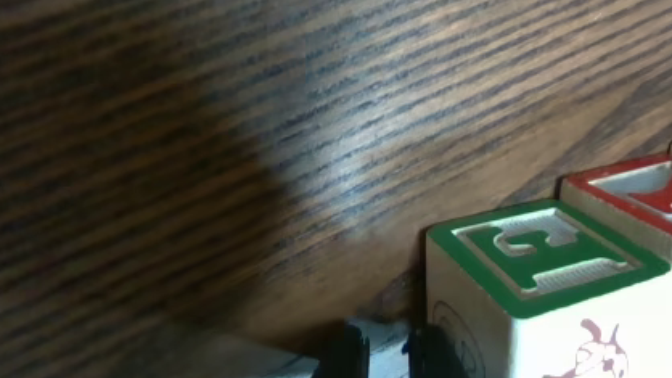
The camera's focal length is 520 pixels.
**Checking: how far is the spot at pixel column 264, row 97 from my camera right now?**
79 mm.

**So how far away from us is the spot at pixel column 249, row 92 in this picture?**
78 mm.

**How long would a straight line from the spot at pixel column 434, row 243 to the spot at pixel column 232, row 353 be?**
40 mm.

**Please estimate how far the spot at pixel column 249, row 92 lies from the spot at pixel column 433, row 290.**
48 mm.

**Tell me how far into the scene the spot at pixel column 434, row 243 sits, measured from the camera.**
91 mm.

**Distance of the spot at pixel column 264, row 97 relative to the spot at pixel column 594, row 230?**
60 mm.

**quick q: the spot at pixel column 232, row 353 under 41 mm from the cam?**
Nope.

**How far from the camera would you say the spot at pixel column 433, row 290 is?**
95 mm.

